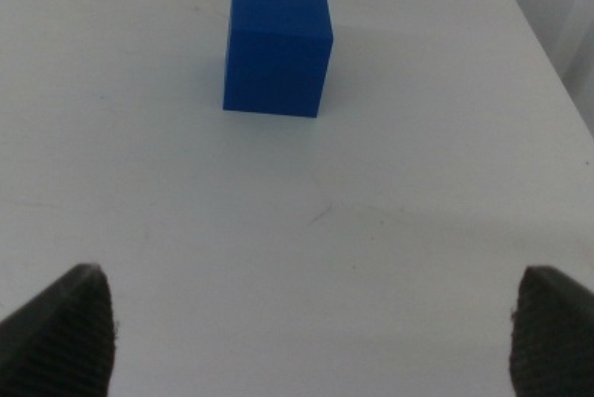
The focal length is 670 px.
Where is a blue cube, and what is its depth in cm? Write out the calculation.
Pixel: (274, 49)
Edge pixels: (227, 43), (331, 53)
Apparent size = √((331 - 227)² + (53 - 43)²) = 104 px
Real size ≈ 5.2 cm
Depth = focal length · real size / apparent size = 670 · 5.2 / 104 = 33.5 cm
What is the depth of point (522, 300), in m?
0.116
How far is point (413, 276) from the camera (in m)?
0.283
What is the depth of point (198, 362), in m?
0.236
